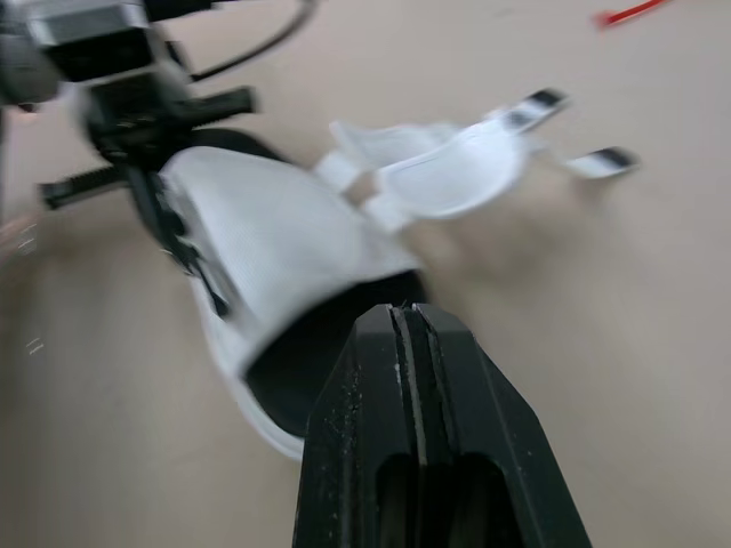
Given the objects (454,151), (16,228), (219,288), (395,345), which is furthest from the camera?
(16,228)

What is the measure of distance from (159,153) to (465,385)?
0.23 m

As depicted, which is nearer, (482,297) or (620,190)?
(482,297)

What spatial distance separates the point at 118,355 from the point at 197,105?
5.56 inches

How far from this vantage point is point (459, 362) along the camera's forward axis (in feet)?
0.22

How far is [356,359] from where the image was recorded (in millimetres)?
70

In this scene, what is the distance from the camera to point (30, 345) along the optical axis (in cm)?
24.7

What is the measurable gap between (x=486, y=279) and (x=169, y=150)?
0.591ft

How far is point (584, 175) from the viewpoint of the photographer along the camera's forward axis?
26.7cm

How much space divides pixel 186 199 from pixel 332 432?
0.17 metres

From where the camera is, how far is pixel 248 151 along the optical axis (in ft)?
0.81

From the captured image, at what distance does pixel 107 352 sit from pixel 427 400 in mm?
226

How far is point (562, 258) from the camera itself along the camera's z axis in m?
0.23

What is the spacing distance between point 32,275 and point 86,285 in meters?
0.05

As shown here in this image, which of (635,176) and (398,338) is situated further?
(635,176)

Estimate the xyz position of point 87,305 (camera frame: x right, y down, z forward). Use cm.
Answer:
(-16.3, 1.9, 26.0)

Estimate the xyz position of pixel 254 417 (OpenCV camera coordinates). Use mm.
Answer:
(-46, 59, 183)

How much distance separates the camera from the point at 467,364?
0.07 metres

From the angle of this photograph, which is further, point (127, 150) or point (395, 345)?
point (127, 150)

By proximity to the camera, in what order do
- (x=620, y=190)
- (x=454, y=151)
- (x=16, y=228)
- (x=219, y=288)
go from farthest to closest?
1. (x=16, y=228)
2. (x=620, y=190)
3. (x=454, y=151)
4. (x=219, y=288)

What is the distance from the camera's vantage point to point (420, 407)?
2.46 inches

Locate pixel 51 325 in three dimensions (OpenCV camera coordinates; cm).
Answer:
(-18.0, 3.0, 25.4)

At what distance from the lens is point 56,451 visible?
202mm
